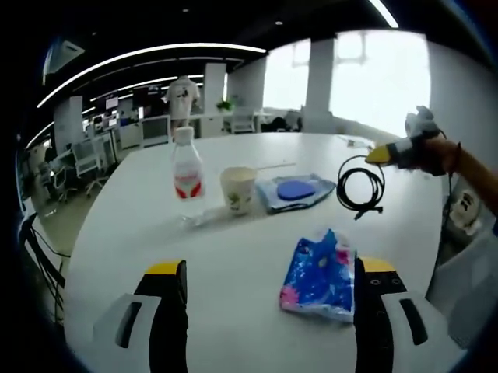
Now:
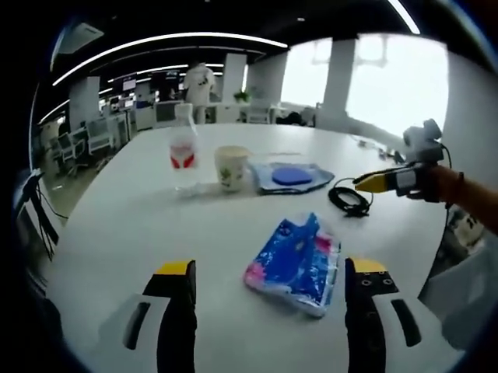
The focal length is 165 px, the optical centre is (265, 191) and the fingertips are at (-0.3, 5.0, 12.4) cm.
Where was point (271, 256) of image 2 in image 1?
[298, 276]
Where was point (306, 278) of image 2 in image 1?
[335, 292]
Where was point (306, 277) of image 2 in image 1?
[336, 291]
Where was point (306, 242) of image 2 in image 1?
[329, 259]
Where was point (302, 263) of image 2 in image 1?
[331, 280]
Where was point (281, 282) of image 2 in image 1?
[314, 300]
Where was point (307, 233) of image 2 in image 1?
[328, 249]
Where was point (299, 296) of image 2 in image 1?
[336, 309]
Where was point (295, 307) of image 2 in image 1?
[332, 319]
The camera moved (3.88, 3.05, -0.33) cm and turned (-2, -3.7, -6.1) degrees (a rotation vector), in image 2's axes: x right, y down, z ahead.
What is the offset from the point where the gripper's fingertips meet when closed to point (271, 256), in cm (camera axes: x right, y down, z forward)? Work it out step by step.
In image 1: (298, 276)
Lens distortion: too large to triangulate
Depth by eye ≈ 20.9 cm
Right of the camera ≈ 0.7 cm
Down from the camera ≈ 8.6 cm
From the fingertips = (right, down, depth) - fingertips = (0.7, 8.6, 20.9) - (-0.3, 5.0, 12.4) = (1.0, 3.6, 8.5) cm
Between the fingers? no
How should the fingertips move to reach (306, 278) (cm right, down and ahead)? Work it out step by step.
In image 1: (335, 292)
Lens distortion: too large to triangulate
Depth by eye ≈ 17.7 cm
Right of the camera ≈ 4.9 cm
Down from the camera ≈ 10.6 cm
From the fingertips = (right, down, depth) - fingertips = (4.9, 10.6, 17.7) - (-0.3, 5.0, 12.4) = (5.2, 5.6, 5.3) cm
Between the fingers? no
